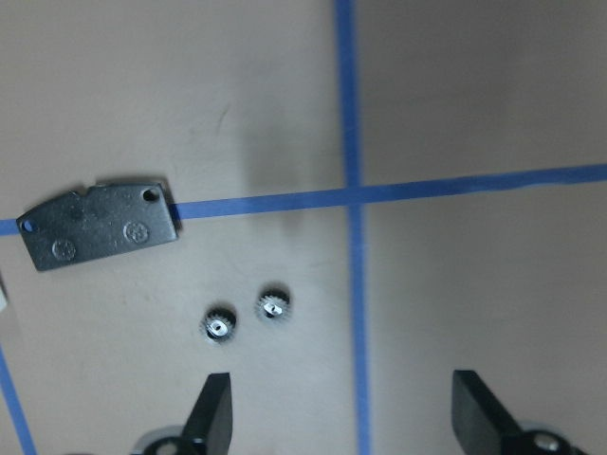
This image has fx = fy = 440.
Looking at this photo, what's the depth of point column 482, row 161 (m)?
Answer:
0.245
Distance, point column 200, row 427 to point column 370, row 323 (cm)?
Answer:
17.5
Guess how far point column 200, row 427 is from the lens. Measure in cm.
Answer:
11.4
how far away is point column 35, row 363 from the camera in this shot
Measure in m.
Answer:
0.282
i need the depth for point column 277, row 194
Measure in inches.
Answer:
9.9
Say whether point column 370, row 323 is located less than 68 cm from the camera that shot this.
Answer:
Yes
